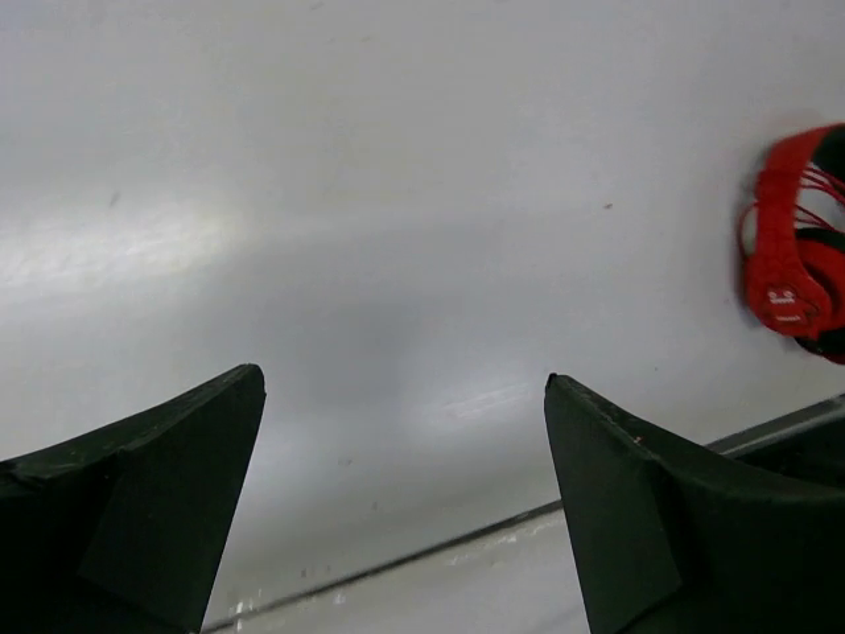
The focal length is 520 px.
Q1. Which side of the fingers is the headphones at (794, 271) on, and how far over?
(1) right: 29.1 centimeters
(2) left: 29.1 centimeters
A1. (1) right: 29.1 centimeters

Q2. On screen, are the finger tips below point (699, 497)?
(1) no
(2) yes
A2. (1) no

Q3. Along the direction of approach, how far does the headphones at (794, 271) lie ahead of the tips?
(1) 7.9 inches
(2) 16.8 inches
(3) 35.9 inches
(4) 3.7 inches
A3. (1) 7.9 inches

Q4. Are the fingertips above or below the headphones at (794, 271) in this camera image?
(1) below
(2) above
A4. (1) below

